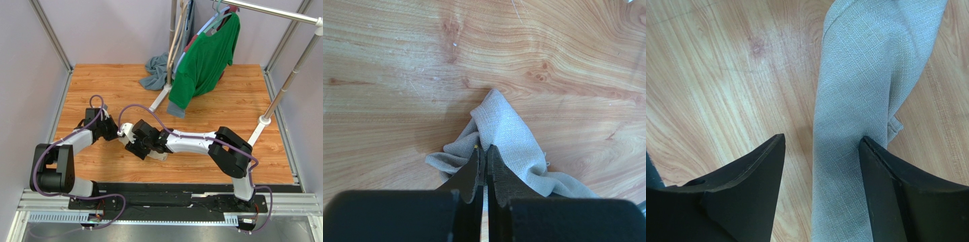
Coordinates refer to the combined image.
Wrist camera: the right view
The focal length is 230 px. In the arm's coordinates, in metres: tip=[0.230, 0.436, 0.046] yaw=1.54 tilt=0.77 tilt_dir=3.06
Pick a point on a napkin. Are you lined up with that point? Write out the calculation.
Napkin: pixel (864, 84)
Going straight down, the gripper lands at: (822, 140)
Error right in the image ≈ 0.027 m
Error up in the image ≈ 0.036 m
Image right, in the arm's axes = (cos(yaw), sin(yaw)) = (cos(1.54), sin(1.54)) = (0.031, 1.000)
Image up, in the arm's axes = (-sin(yaw), cos(yaw)) = (-1.000, 0.031)
Move = error right · image right + error up · image up = 0.027 · (0.031, 1.000) + 0.036 · (-1.000, 0.031) = (-0.035, 0.028) m
Goal = tip + move = (0.230, 0.436) + (-0.035, 0.028) = (0.195, 0.464) m
Distance to move = √((-0.035)² + 0.028²) = 0.045 m
Lined up (within 0.02 m)? 0.045 ≥ 0.02, so no
